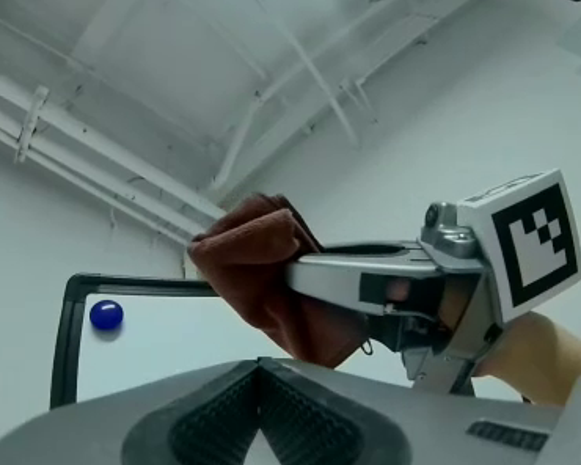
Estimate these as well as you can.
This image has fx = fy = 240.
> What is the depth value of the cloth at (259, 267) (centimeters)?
Depth: 17.7cm.
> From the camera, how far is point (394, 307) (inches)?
Roughly 5.6in from the viewpoint.
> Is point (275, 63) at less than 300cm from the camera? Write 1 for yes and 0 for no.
1
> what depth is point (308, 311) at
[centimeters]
It's roughly 18.1cm from the lens.
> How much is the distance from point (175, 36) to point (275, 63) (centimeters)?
That's roughly 80.4cm.
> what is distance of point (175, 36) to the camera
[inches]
Its depth is about 52.2in.
